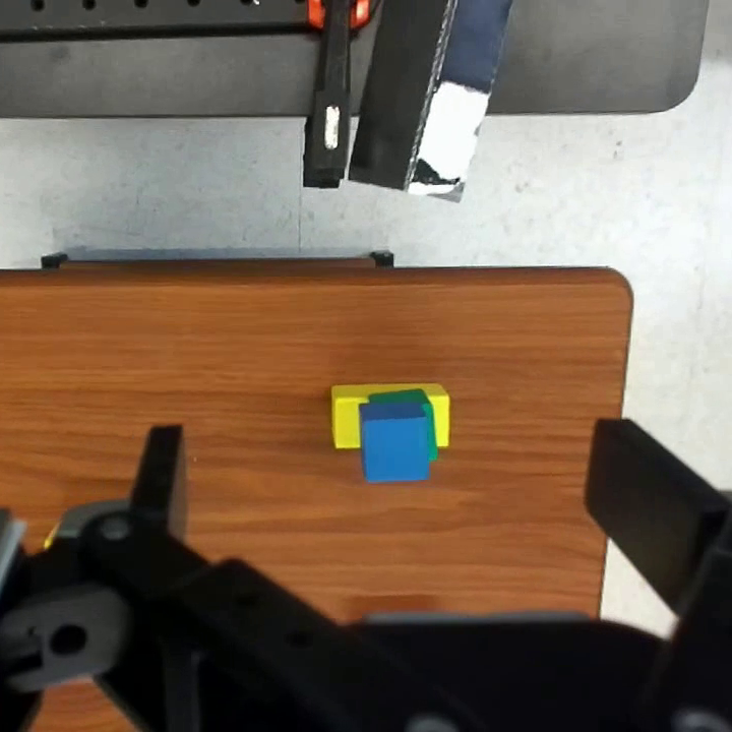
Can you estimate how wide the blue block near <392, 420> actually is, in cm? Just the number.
3.3
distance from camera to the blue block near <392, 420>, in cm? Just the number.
35.6
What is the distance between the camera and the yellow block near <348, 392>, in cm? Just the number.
40.9
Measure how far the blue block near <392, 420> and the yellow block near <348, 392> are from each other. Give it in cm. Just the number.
5.6
